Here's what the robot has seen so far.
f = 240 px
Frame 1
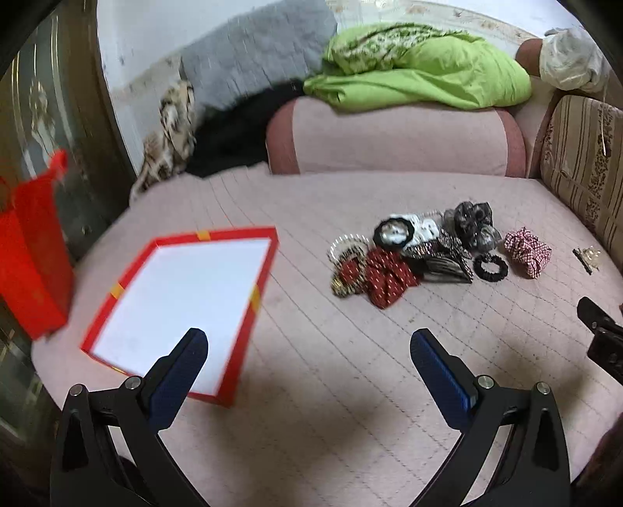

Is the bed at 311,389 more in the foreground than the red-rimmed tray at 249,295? Yes
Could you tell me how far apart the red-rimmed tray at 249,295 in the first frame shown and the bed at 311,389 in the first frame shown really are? 139 millimeters
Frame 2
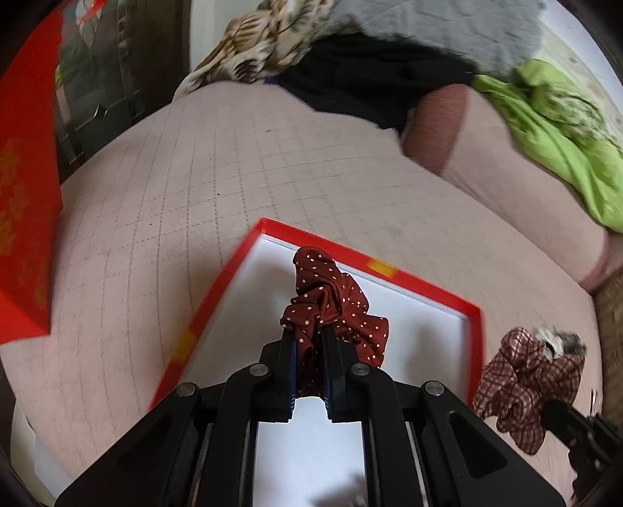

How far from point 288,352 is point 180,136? 416 millimeters
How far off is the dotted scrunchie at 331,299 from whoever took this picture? 115 millimeters
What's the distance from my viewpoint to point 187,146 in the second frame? 321 millimeters
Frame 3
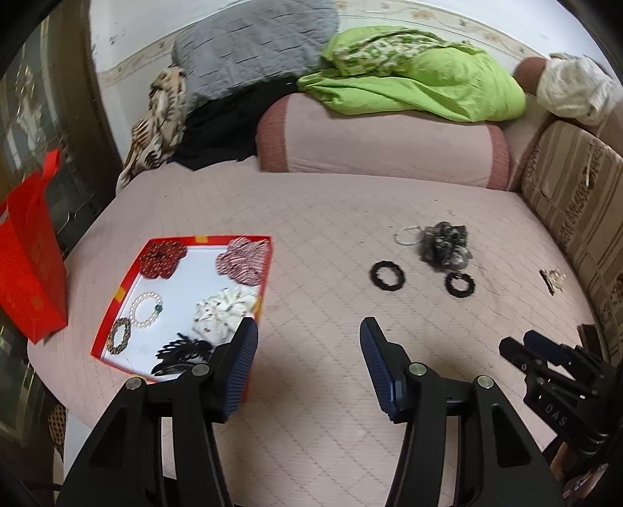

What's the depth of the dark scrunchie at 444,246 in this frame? 346 millimeters
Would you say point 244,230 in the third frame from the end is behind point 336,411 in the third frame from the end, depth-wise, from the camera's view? Yes
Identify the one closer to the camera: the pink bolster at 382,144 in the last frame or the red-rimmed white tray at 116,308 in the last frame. The red-rimmed white tray
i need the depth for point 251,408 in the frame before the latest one 60 millimeters
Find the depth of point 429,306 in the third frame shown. 320 millimeters
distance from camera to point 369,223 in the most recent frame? 454 millimeters
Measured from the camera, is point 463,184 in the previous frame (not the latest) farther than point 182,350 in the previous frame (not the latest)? Yes
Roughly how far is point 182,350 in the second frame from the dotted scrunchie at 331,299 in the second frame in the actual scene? 118 millimeters
